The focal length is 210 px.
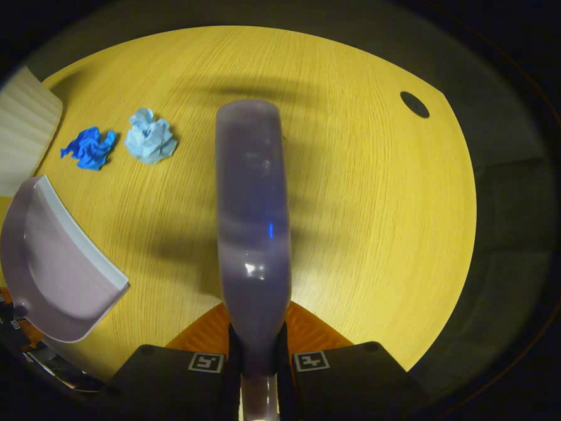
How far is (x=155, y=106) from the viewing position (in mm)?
148

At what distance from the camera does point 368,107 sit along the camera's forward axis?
19.0 cm

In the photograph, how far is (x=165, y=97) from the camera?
151 millimetres

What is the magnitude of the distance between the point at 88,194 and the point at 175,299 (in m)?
0.150

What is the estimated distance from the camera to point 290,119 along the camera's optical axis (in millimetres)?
172

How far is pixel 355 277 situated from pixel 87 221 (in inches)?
10.76

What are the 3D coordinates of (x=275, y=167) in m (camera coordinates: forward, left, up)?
(0.095, 0.002, 0.023)

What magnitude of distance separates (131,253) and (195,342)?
12.1 centimetres

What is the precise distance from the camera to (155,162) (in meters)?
0.145

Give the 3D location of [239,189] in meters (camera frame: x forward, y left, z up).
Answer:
(0.090, 0.019, 0.011)

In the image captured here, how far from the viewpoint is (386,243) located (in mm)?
178

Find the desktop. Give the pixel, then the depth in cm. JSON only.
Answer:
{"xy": [365, 228], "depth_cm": 17.5}

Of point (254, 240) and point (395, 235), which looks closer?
point (254, 240)

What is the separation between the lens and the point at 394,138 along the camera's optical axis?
190 millimetres

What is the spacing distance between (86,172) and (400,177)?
1.093ft

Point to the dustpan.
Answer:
[59, 265]

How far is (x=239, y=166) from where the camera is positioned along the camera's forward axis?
0.090 meters

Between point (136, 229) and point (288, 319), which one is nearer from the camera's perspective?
point (288, 319)

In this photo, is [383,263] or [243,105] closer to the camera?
[243,105]

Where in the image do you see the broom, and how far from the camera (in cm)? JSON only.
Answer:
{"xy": [252, 221], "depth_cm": 8.8}

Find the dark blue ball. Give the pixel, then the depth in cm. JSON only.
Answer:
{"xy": [89, 148], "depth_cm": 11.6}
